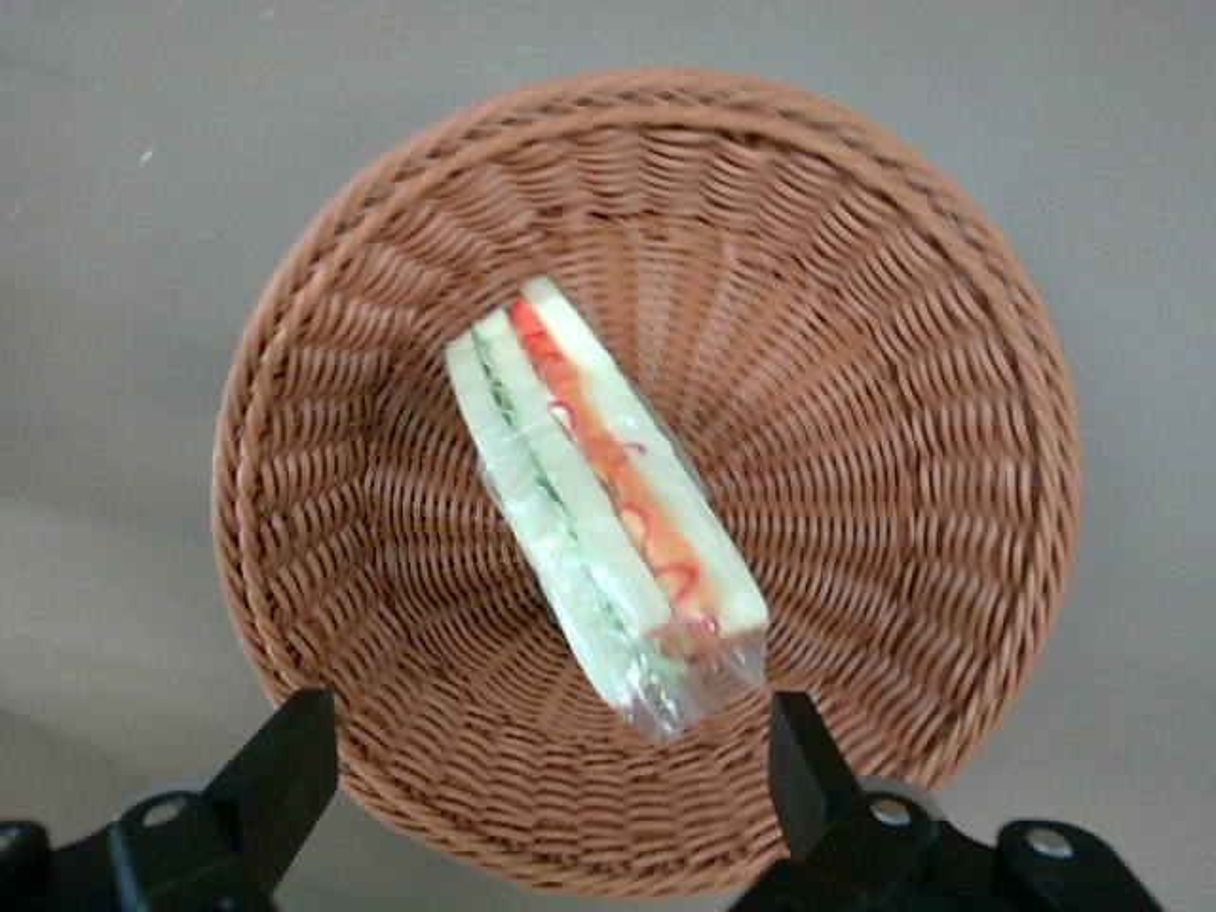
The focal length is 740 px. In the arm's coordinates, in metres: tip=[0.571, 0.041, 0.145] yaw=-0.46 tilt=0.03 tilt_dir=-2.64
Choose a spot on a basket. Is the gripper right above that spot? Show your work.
Basket: pixel (912, 285)
Going straight down, the gripper lands at: (568, 644)
Error right in the image ≈ 0.113 m
Error up in the image ≈ 0.093 m
Image right, in the arm's axes = (cos(yaw), sin(yaw)) = (cos(-0.46), sin(-0.46)) = (0.896, -0.444)
Image up, in the arm's axes = (-sin(yaw), cos(yaw)) = (0.444, 0.896)
Move = error right · image right + error up · image up = 0.113 · (0.896, -0.444) + 0.093 · (0.444, 0.896) = (0.143, 0.033) m
Target = tip + move = (0.571, 0.041) + (0.143, 0.033) = (0.714, 0.074) m
Length of the move = √(0.143² + 0.033²) = 0.147 m
Lined up (within 0.02 m)? 0.147 ≥ 0.02, so no
